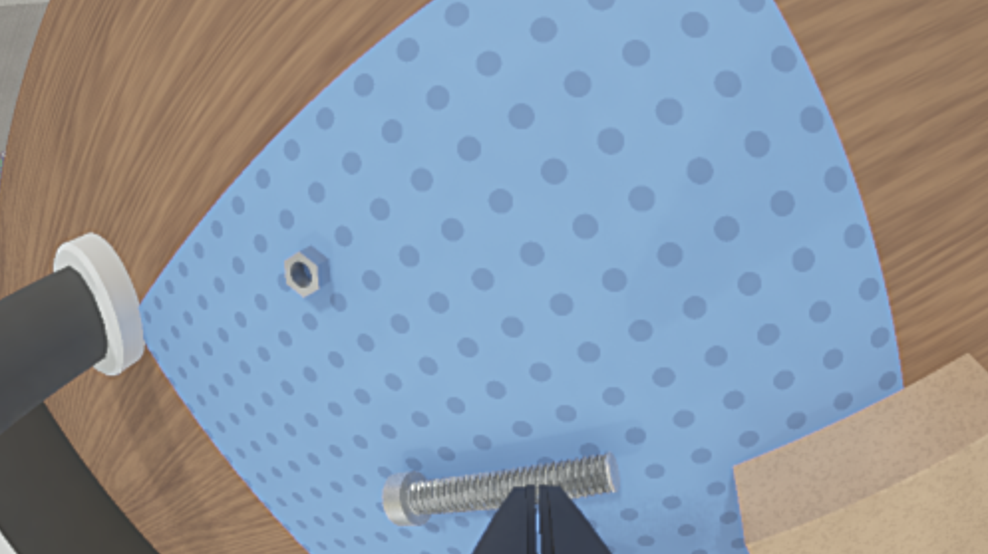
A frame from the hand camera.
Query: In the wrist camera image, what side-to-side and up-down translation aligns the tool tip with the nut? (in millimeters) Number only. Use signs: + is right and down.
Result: [-91, -56]
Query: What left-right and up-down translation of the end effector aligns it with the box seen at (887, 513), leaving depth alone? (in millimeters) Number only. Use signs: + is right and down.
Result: [114, 10]
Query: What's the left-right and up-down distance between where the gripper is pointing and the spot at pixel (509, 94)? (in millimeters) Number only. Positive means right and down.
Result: [-8, -112]
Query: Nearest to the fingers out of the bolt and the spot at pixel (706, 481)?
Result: bolt
